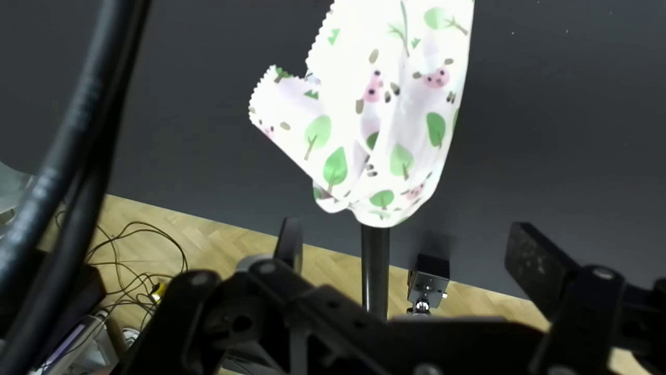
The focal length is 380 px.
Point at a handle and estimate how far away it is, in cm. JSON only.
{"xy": [374, 271], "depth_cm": 27.5}
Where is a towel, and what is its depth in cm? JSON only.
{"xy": [387, 104], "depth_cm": 16.0}
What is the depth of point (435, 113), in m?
0.181
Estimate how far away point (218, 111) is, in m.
0.490
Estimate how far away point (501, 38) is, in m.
0.370
